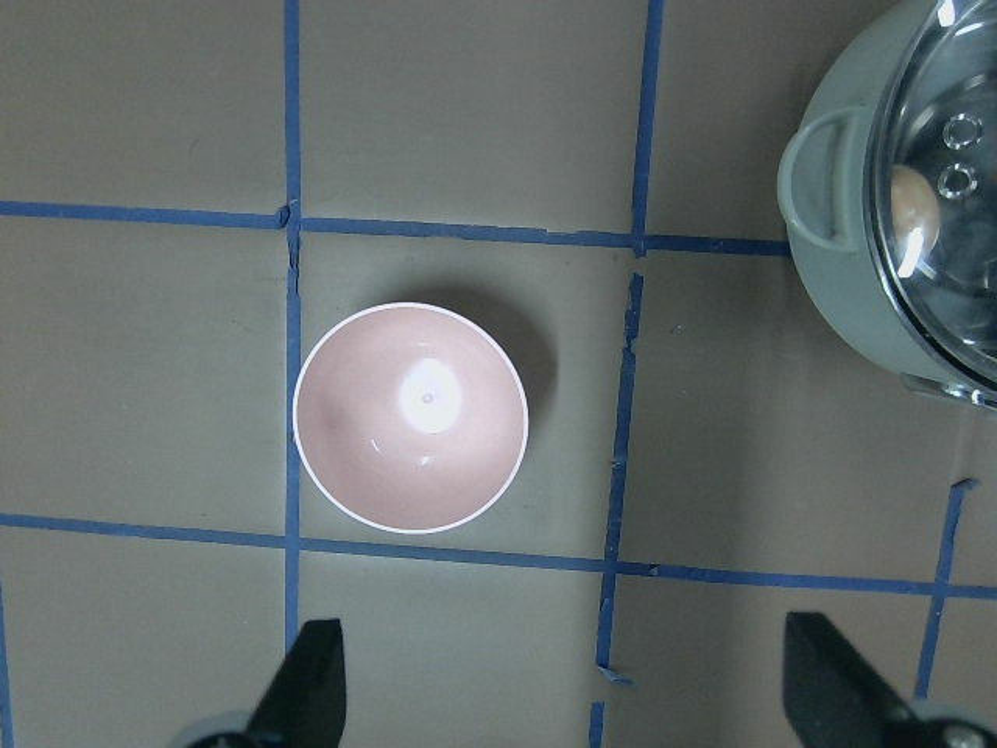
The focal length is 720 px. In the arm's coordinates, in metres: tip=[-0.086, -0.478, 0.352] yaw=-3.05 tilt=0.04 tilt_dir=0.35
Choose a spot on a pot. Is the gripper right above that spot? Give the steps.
Pot: pixel (852, 234)
Going straight down, the gripper lands at: (541, 396)
Offset right in the image ≈ 0.158 m
Offset up in the image ≈ 0.101 m
Image right, in the arm's axes = (cos(yaw), sin(yaw)) = (cos(-3.05), sin(-3.05)) = (-0.996, -0.091)
Image up, in the arm's axes = (-sin(yaw), cos(yaw)) = (0.091, -0.996)
Move = offset right × image right + offset up × image up = 0.158 × (-0.996, -0.091) + 0.101 × (0.091, -0.996) = (-0.148, -0.115) m
Goal = tip + move = (-0.086, -0.478) + (-0.148, -0.115) = (-0.234, -0.593) m
Length of the move = √((-0.148)² + (-0.115)²) = 0.187 m
Lined up (within 0.02 m)? 0.187 ≥ 0.02, so no
